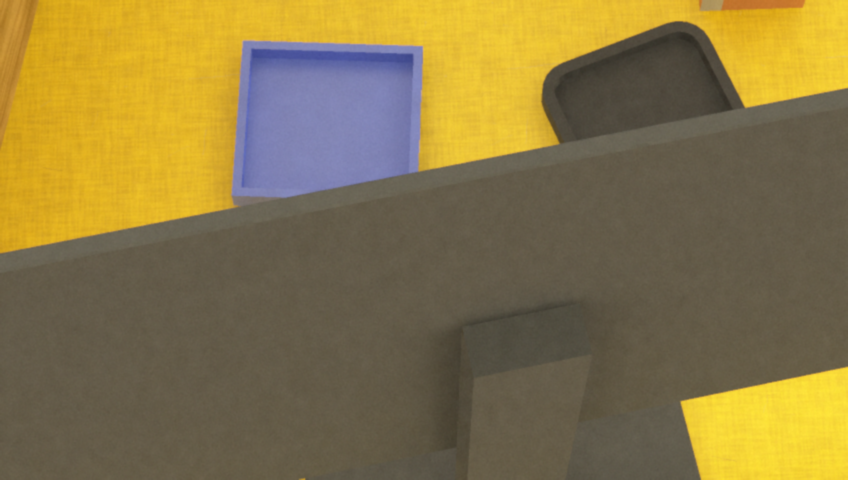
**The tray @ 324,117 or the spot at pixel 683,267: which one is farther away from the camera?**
the tray @ 324,117

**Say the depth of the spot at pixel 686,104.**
1.37 metres

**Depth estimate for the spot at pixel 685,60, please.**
1.38 metres

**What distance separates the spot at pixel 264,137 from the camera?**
1.36 metres

